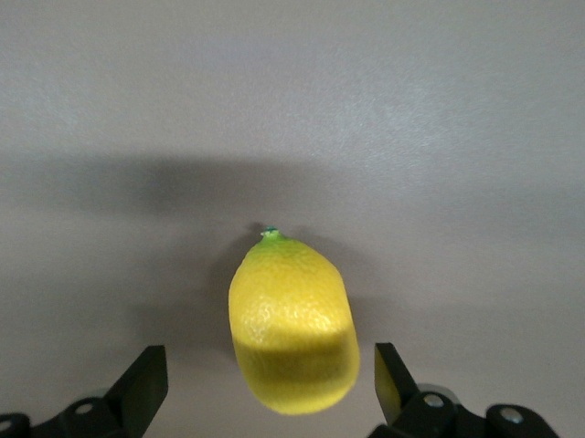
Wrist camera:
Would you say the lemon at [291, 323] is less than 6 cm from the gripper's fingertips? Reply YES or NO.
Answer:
YES
